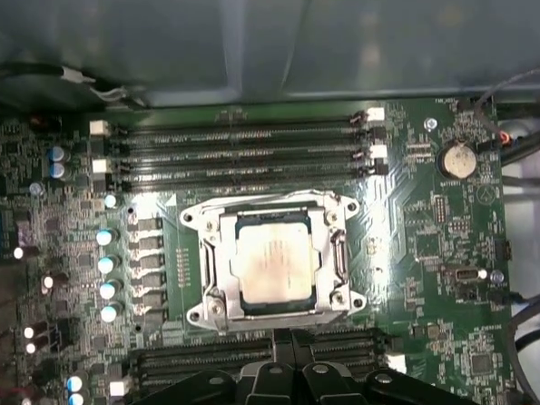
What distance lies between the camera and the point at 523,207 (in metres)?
0.235

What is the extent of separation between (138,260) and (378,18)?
0.543 ft

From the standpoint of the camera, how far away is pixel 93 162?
18.3 centimetres

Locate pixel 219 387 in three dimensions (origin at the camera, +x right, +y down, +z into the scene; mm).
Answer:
(-15, 53, 103)

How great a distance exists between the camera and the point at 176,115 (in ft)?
0.669

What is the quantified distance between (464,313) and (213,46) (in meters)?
0.204

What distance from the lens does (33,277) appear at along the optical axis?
196mm

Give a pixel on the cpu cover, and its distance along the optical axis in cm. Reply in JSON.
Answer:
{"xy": [219, 258], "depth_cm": 19.9}

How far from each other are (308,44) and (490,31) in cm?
7.3

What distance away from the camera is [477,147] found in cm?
21.9

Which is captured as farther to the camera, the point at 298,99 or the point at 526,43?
the point at 298,99

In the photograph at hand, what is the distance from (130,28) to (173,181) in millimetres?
90

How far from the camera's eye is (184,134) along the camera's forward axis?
8.01 inches

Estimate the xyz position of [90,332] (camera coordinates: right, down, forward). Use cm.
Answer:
(-10.0, 7.3, 19.8)

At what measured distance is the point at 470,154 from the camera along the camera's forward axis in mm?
212

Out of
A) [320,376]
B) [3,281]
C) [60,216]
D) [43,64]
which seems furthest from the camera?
[60,216]

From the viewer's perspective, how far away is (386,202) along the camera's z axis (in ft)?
0.700

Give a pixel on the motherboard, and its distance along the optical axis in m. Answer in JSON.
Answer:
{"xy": [435, 285], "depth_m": 0.214}
